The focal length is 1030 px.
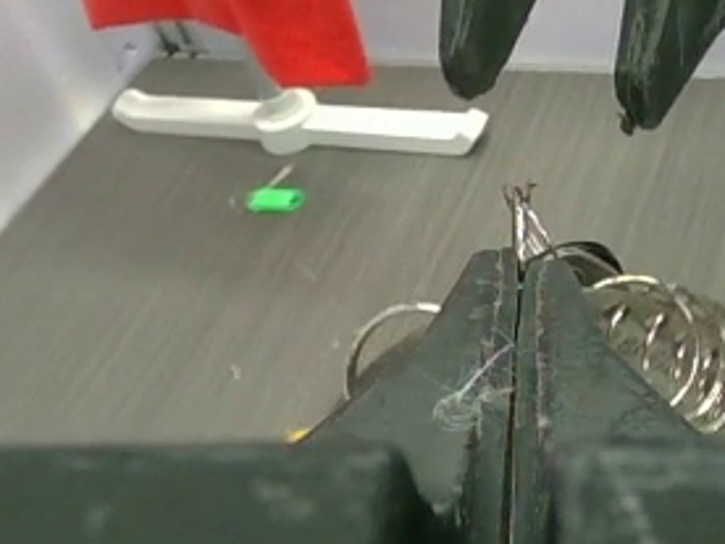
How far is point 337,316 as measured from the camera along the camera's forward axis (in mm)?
738

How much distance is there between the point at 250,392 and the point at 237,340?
0.052 metres

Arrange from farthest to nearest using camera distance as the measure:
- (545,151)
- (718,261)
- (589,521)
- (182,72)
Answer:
1. (182,72)
2. (545,151)
3. (718,261)
4. (589,521)

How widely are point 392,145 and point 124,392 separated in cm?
27.2

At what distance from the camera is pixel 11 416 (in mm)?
782

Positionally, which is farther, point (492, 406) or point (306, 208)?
point (306, 208)

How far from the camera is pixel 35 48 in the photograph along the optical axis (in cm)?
97.3

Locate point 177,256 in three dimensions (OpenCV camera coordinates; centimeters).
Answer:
(-14.1, -1.4, 83.8)

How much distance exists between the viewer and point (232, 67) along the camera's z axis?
1002mm

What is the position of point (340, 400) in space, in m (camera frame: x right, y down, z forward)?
(-0.012, 0.081, 0.685)

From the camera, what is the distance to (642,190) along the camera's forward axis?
715mm

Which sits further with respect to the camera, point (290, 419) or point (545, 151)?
point (545, 151)

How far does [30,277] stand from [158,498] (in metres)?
0.883

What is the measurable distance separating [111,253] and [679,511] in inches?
33.84

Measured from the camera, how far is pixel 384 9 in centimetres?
93.4

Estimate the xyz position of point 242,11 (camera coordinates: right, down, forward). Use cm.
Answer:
(-7.8, -17.3, 68.9)

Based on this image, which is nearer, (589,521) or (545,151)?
(589,521)

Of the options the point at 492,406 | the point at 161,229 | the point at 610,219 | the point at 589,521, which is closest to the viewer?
the point at 589,521

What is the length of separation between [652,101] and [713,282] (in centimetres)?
52.5

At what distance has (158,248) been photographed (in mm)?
853

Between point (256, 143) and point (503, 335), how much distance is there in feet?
2.654

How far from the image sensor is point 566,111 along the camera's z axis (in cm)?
79.8

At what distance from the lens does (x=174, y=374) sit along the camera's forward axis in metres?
0.754
